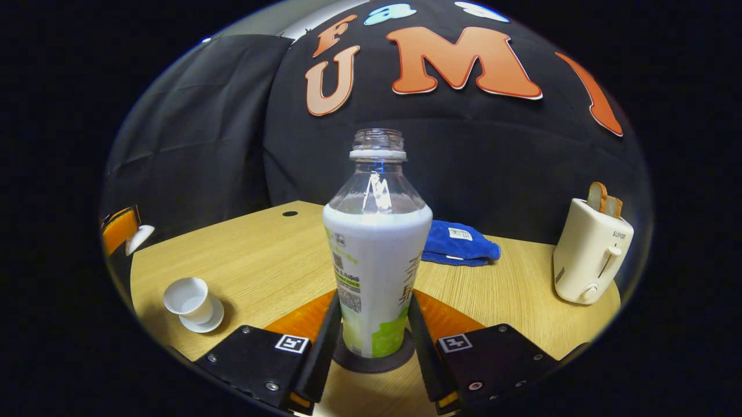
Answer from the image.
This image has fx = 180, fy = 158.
> Determine whether the bottle at (377, 215) is narrower than 3cm.
No
> Which is the far one, the bottle at (377, 215) or the blue towel at (477, 247)?
blue towel
